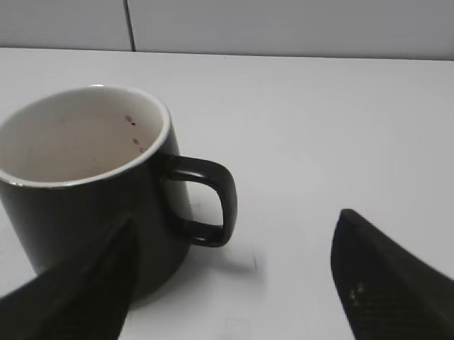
Is the mug at (91, 156) positioned to the left or right of the gripper in this frame?
1. right
2. left
2
Say the depth of the mug at (91, 156).
1. 9.4 cm
2. 22.0 cm
3. 14.3 cm
4. 33.6 cm
2
